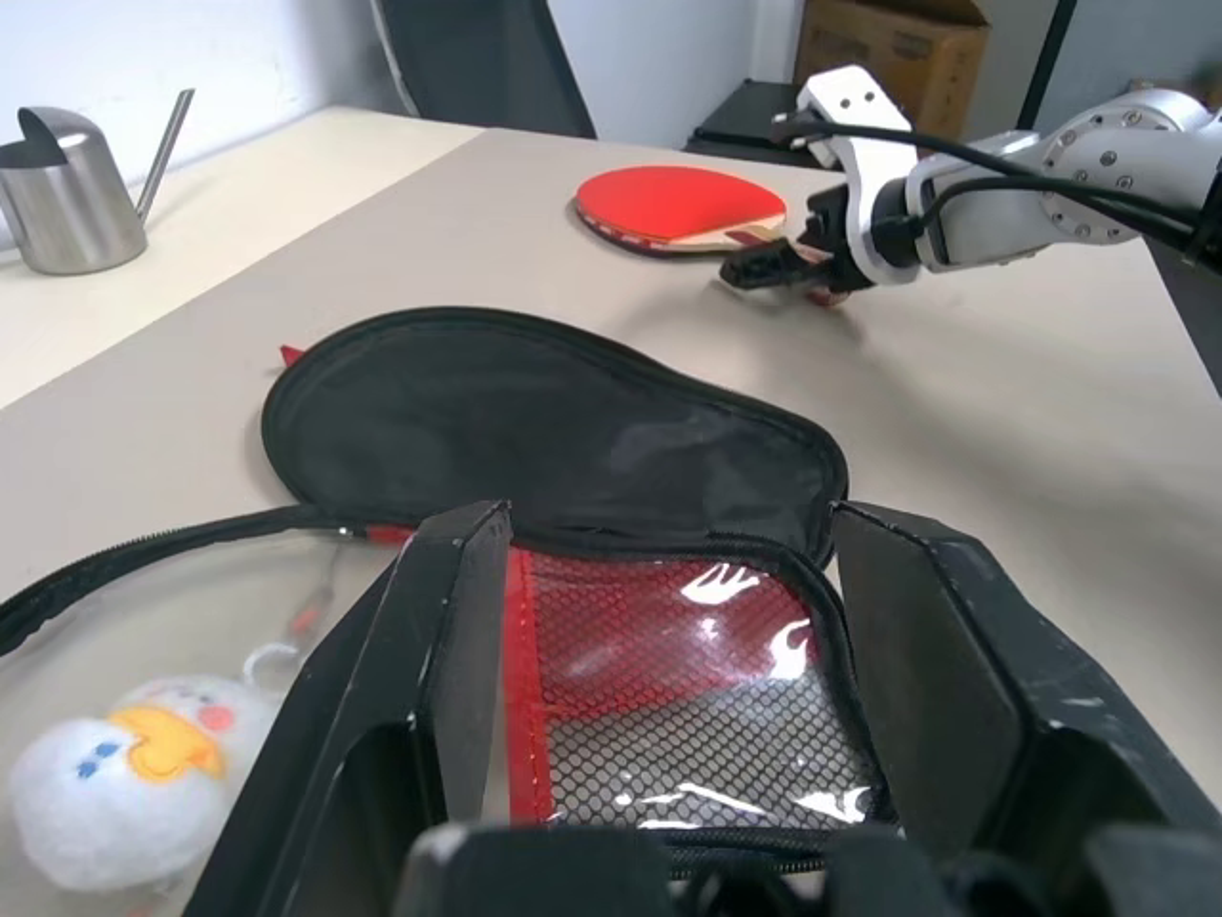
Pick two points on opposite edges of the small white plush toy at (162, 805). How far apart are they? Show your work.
Actual size ≈ 4.2 cm
Opposite edges: (116, 706), (190, 864)
Size in pixels = √((190 - 116)² + (864 - 706)²) = 174 px
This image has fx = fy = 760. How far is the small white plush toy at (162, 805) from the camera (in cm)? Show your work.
Depth = focal length × actual size / size in pixels = 760 × 4.2 / 174 = 18.3 cm
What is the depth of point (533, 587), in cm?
26.5
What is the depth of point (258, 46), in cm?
76.6
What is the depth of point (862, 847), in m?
0.055
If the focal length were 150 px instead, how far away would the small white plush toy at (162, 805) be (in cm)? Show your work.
Depth = focal length × actual size / size in pixels = 150 × 4.2 / 174 = 3.6 cm
